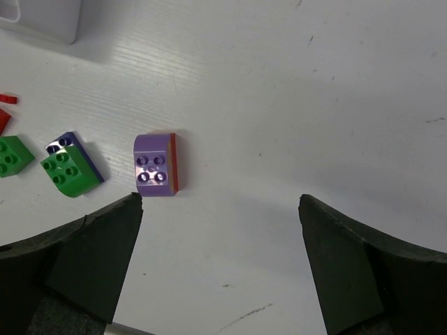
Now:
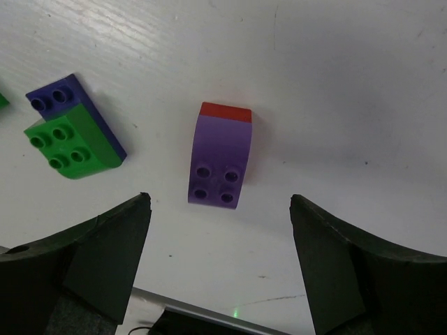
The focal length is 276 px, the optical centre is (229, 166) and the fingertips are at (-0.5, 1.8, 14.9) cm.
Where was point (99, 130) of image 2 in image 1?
[85, 161]
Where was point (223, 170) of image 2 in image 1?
[152, 157]
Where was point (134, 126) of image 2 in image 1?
[108, 159]
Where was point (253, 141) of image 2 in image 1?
[177, 151]
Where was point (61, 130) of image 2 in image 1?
[61, 155]
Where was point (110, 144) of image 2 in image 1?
[92, 170]
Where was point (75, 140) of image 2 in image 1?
[69, 162]
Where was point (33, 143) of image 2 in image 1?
[44, 167]
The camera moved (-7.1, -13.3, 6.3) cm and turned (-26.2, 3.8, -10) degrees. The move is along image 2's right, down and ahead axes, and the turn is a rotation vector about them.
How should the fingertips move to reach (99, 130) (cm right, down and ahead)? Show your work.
Match in image 1: (85, 161)
Lens distortion: small
Without the rotation = (85, 161) rotated by (26.2, -3.8, 10) degrees = (52, -13)
Shift in y = -13 - 130 = -143 px
Pixels from centre = -13 - 166 = -179 px
Depth = (focal length · move down - pixels from centre · move ahead) / shift = (276 · (-13.3) - (-179) · 6.3) / (-143) = (-3670.8 - (-1127.7)) / (-143) = -2543.1 / (-143) = 17.8 cm
Right of the camera = (x - centre x) · depth / focal length = (99 - 229) · 17.8 / 276 = -8.4 cm
Down from the camera = (y - centre y) · depth / focal length = (130 - 166) · 17.8 / 276 = -2.3 cm
From the fingertips = (right, down, depth) - fingertips = (-8.4, -2.3, 17.8) - (-0.5, 1.8, 14.9) = (-7.9, -4.1, 2.9) cm
If I closed now, would that point be between the fingertips? no
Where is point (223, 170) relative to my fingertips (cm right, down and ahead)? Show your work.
Match in image 1: (152, 157)
Lens distortion: small
Without the rotation = (152, 157) rotated by (26.2, -3.8, 10) degrees = (134, -1)
Shift in y = -1 - 170 = -171 px
Pixels from centre = -1 - 166 = -167 px
Depth = (focal length · move down - pixels from centre · move ahead) / shift = (276 · (-13.3) - (-167) · 6.3) / (-171) = (-3670.8 - (-1052.1)) / (-171) = -2618.7 / (-171) = 15.3 cm
Right of the camera = (x - centre x) · depth / focal length = (223 - 229) · 15.3 / 276 = -0.3 cm
Down from the camera = (y - centre y) · depth / focal length = (170 - 166) · 15.3 / 276 = 0.2 cm
From the fingertips = (right, down, depth) - fingertips = (-0.3, 0.2, 15.3) - (-0.5, 1.8, 14.9) = (0.2, -1.6, 0.4) cm
If I closed now, would that point be between the fingertips? maybe
